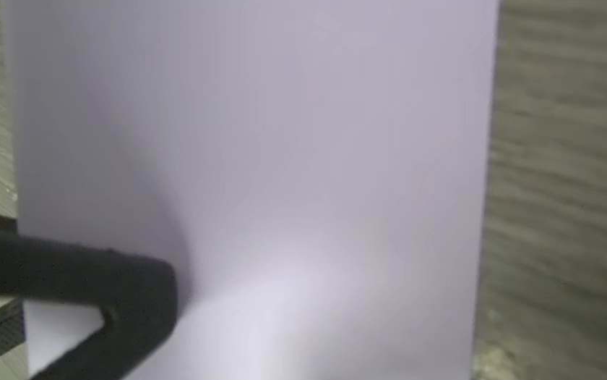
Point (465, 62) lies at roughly 7.2 centimeters from the camera.
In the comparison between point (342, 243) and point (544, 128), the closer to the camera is point (544, 128).
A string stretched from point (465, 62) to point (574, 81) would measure 1.5 centimeters.
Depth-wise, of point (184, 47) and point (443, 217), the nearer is point (443, 217).
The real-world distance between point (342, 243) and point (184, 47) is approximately 5.1 centimeters.
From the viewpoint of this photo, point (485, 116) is 7.1 centimeters away.
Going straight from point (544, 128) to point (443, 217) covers 2.0 centimeters.
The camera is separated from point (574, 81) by 6.4 centimeters.
